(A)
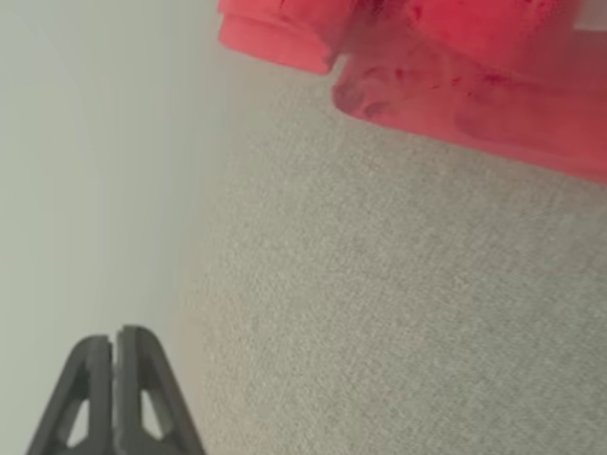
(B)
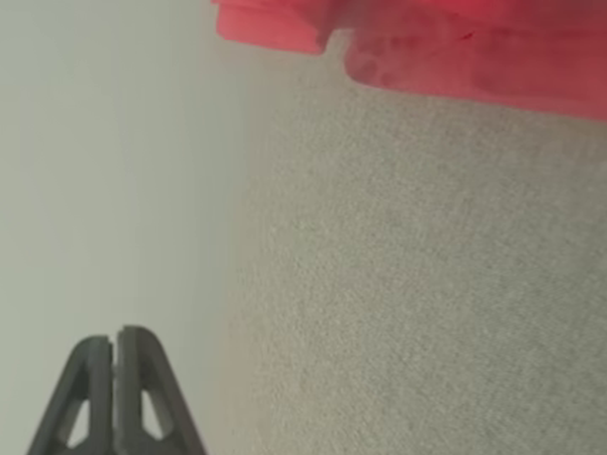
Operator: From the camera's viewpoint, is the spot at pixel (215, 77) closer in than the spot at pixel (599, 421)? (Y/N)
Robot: N
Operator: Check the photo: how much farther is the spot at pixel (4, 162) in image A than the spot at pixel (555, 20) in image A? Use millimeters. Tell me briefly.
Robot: My estimate is 633 mm.
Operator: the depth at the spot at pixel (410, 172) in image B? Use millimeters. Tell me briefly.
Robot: The spot at pixel (410, 172) in image B sits about 258 mm away.
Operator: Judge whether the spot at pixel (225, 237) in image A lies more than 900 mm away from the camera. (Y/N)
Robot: N
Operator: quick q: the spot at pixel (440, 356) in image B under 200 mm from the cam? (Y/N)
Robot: N
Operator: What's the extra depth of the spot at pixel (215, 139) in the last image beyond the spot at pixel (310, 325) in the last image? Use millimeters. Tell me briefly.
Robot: The spot at pixel (215, 139) in the last image sits 505 mm further back.
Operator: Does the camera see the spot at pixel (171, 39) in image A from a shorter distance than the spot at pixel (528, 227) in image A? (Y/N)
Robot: N
